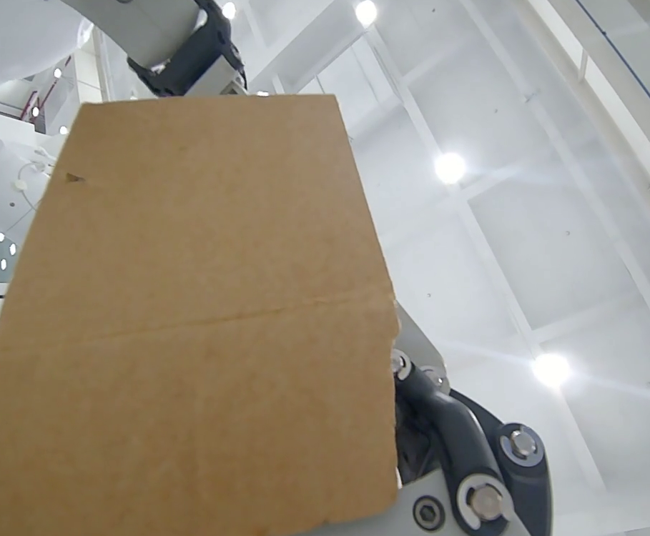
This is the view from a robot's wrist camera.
Question: The spot at [482, 189] and the spot at [599, 41]: distance, in metres?
Answer: Estimated: 2.12 metres.

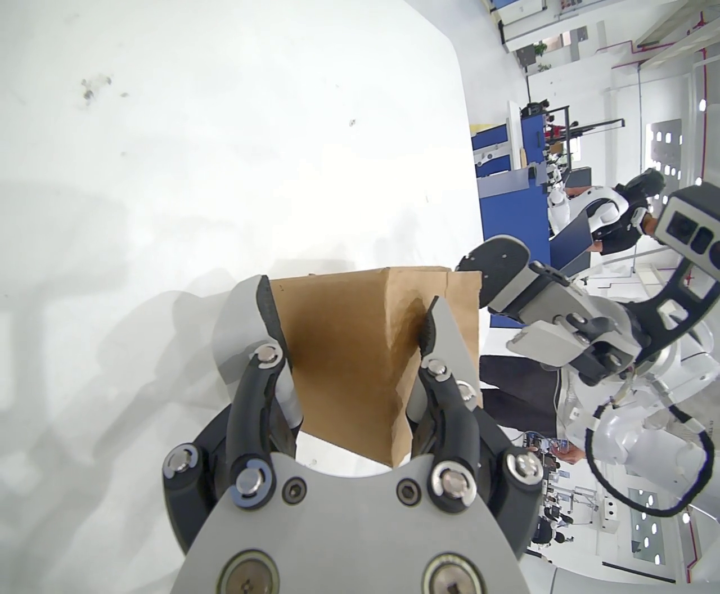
Question: The spot at [467, 18] and the spot at [301, 88]: distance, in metres?
Answer: Estimated: 4.98 metres.

